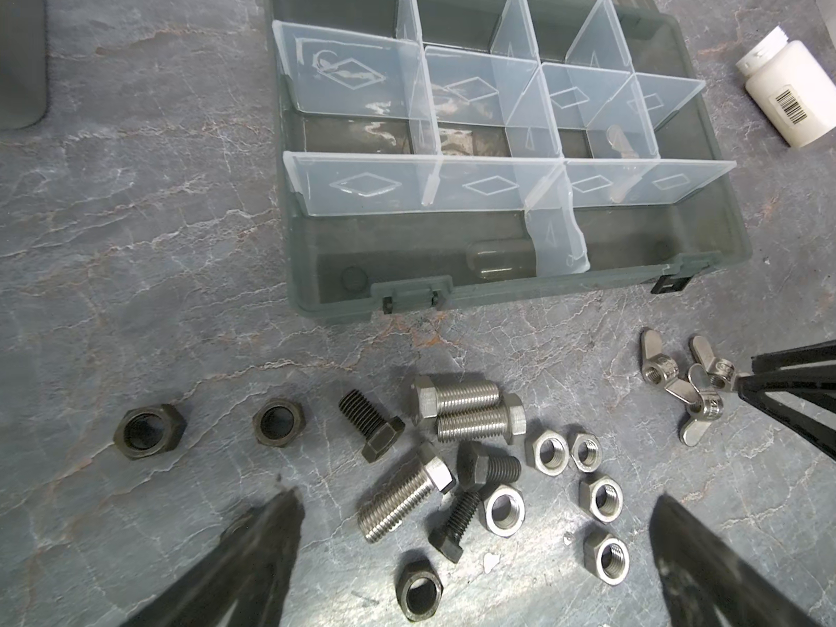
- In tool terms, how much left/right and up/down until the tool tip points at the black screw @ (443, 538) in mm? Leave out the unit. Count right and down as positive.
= (-14, +87)
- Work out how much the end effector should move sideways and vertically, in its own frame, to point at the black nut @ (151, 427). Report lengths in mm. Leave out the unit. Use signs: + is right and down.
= (-147, +29)
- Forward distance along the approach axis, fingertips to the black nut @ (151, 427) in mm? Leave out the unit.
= 58
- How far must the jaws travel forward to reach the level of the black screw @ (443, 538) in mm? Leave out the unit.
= 46
